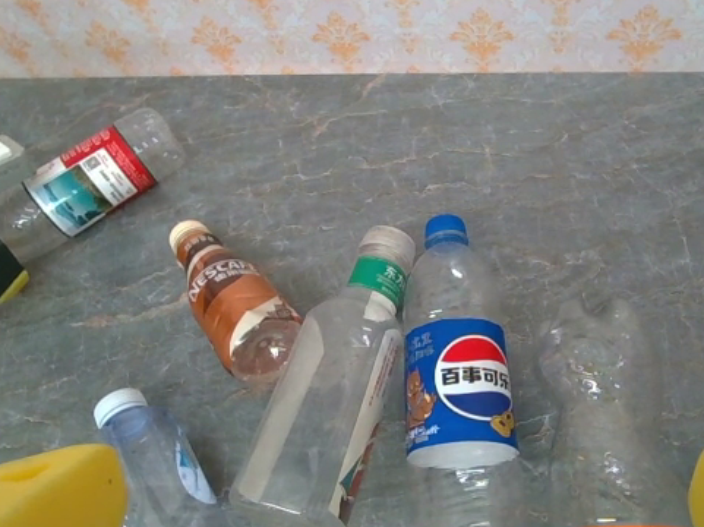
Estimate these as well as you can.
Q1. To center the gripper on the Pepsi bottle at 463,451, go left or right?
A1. right

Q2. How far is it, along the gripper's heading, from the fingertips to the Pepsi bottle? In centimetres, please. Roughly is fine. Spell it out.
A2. sixteen centimetres

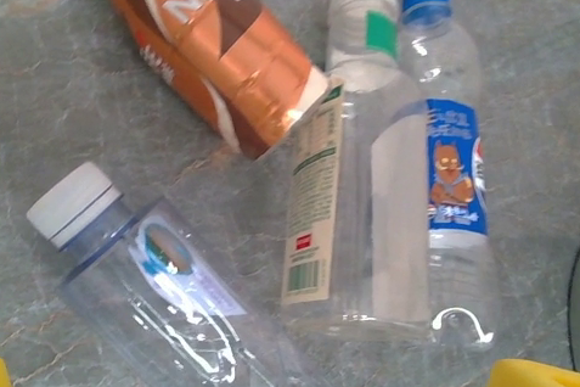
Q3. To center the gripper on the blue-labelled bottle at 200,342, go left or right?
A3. left

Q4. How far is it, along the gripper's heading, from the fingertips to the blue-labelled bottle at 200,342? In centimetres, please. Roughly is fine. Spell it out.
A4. seven centimetres

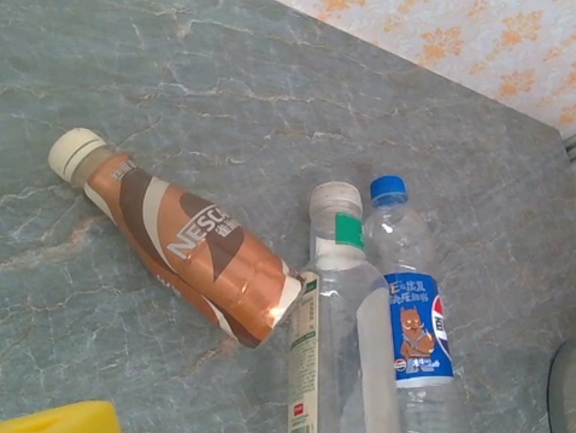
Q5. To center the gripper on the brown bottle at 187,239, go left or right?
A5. left

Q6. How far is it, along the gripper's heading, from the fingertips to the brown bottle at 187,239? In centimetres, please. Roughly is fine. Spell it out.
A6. seventeen centimetres

